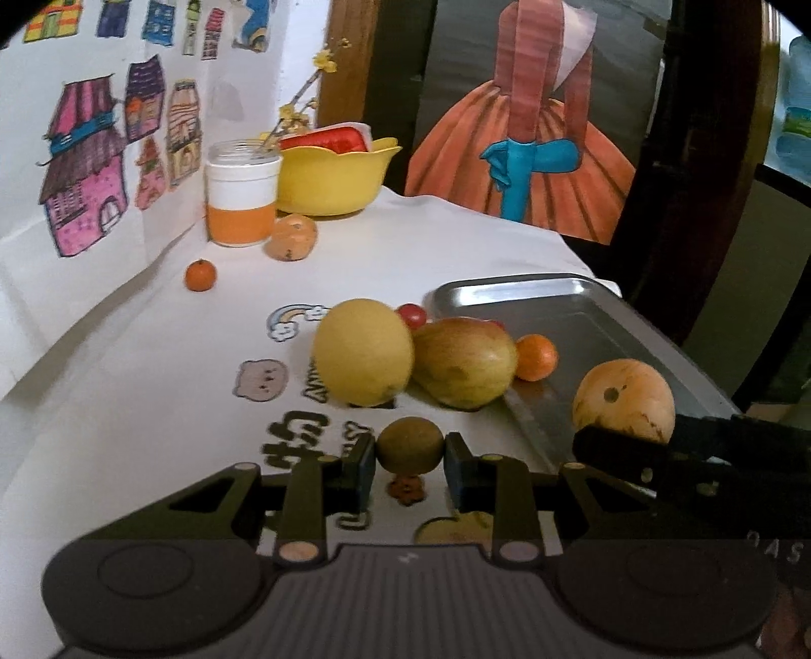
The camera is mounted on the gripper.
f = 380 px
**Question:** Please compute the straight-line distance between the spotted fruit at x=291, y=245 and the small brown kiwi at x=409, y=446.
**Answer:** Approx. 25.7 centimetres.

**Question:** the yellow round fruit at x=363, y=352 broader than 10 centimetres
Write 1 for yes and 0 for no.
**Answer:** 0

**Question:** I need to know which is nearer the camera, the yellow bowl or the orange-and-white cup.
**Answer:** The orange-and-white cup.

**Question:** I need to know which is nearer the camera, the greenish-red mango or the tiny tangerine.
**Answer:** The greenish-red mango.

